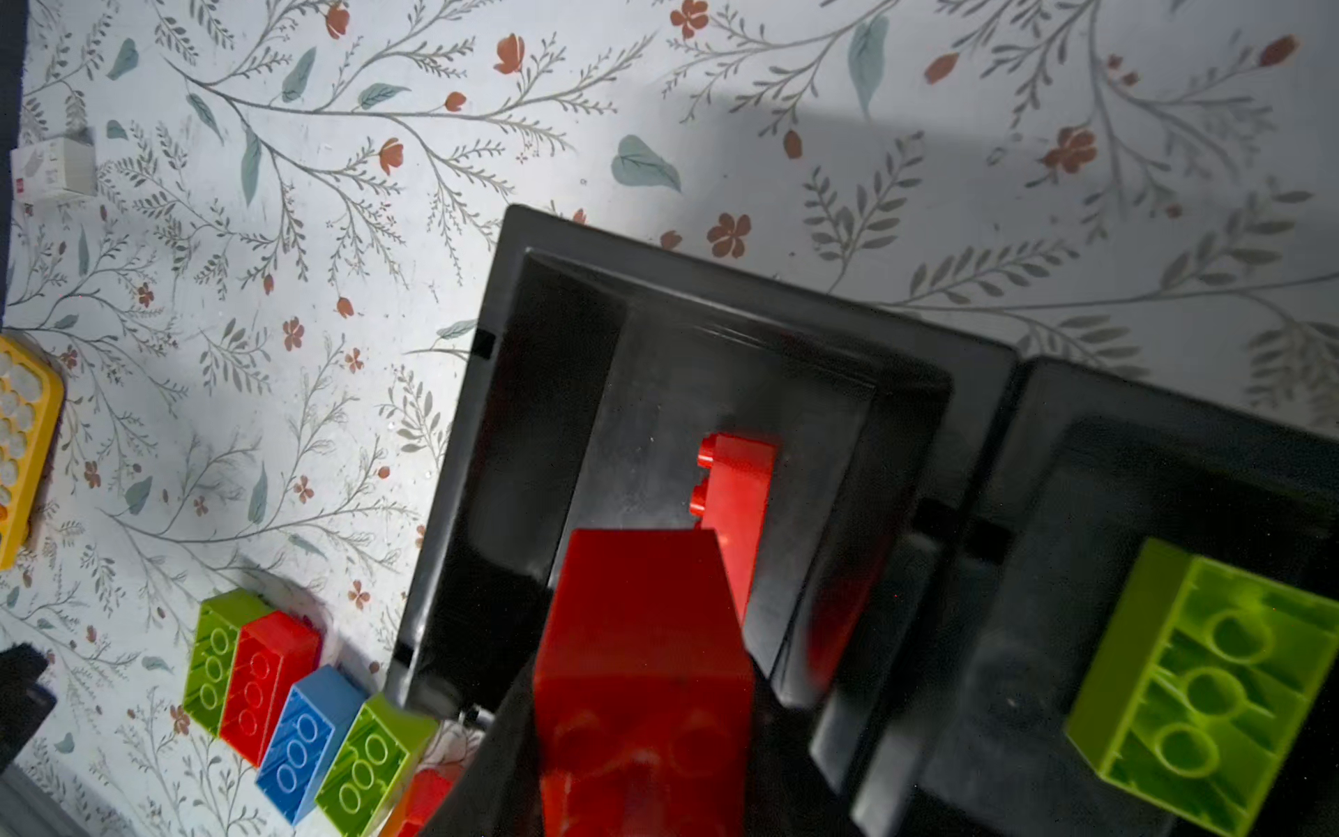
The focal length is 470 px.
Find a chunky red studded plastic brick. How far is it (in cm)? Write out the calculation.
Pixel: (646, 637)
Opposite edges: (533, 683), (752, 683)
Size in pixels = 752 - 533 = 219 px
Actual size ≈ 3.2 cm
Depth = focal length · actual size / size in pixels = 470 · 3.2 / 219 = 6.9 cm
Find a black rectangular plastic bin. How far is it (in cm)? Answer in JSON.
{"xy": [501, 406], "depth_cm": 13.1}
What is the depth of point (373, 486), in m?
0.236
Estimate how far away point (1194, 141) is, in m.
0.139
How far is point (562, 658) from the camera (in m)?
0.072
